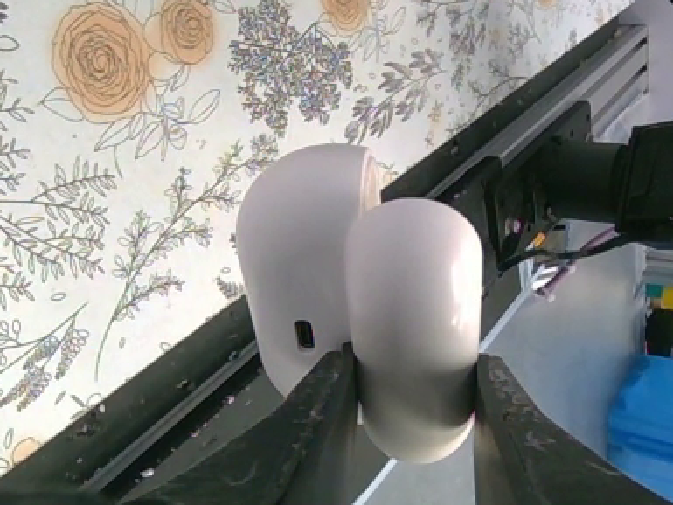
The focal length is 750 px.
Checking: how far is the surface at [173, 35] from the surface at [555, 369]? About 51.2 centimeters.
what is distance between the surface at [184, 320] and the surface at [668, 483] About 72.5 centimeters.
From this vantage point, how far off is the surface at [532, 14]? About 55.6 centimeters.
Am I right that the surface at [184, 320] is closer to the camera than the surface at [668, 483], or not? Yes.
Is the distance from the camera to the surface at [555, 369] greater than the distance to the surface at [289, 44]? Yes.
